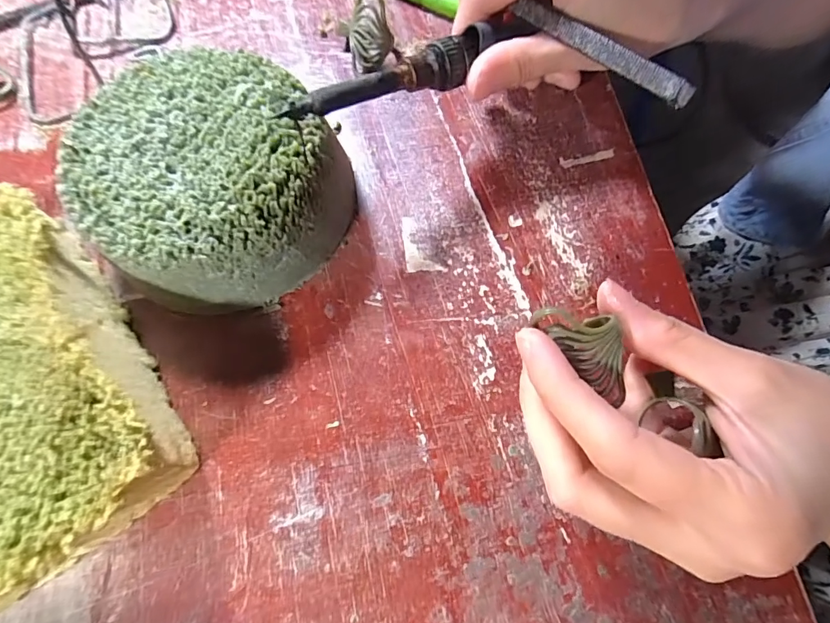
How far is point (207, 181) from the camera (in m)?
0.17
